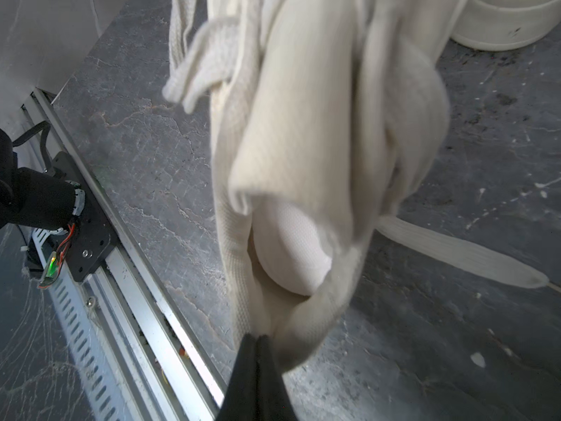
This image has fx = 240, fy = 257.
Say which is more distant from the camera: the point at (x=35, y=271) or the point at (x=301, y=173). Answer: The point at (x=35, y=271)
Is the point at (x=62, y=185) or the point at (x=222, y=336) the nearer one? Answer: The point at (x=222, y=336)
How far off is the point at (x=92, y=43) from the point at (x=24, y=57) in centimeters? Answer: 11.6 centimeters
Work out how far the point at (x=92, y=43) is from the camera's viewpoint. (Unit: centimeters) Answer: 44.4 centimeters
Does the camera see the point at (x=24, y=57) from a shorter distance than the point at (x=270, y=98)? True or false? Answer: False
Judging from the image, how far is the point at (x=222, y=336) from the point at (x=62, y=185) in centimeters? Answer: 26.4 centimeters
